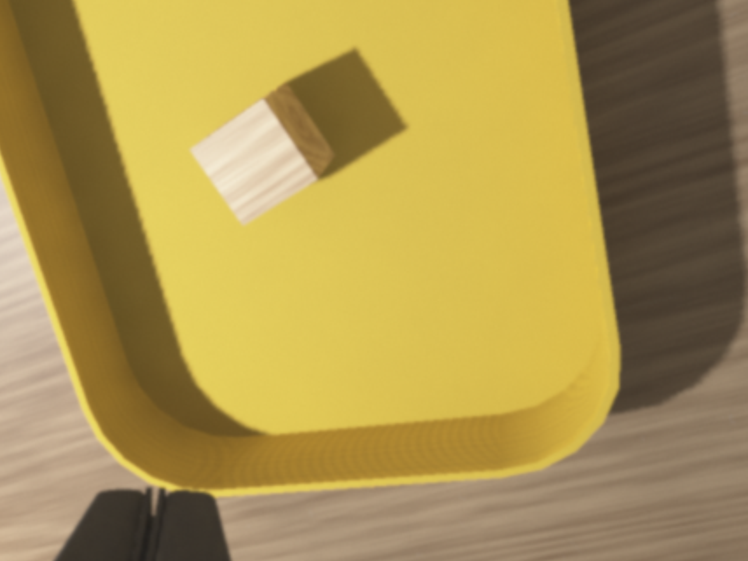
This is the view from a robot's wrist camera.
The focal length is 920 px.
Question: Which way is the tray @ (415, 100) from the fingertips, left or right, and how far?
A) 0.062 m left B) 0.062 m right
Answer: B) 0.062 m right

Question: How far ahead, along the approach direction, is the block from the gripper fingers?
A) 0.364 m B) 0.099 m C) 0.052 m D) 0.190 m
Answer: D) 0.190 m

Question: What's the straight-line gap from fingertip to pixel (4, 446)?
A) 0.185 m B) 0.314 m C) 0.533 m
Answer: B) 0.314 m

Question: To grab the block, do I steer left or right?
A) right B) left
Answer: A) right

Question: left or right of the gripper, pixel (322, 470)?
A) left B) right
Answer: B) right

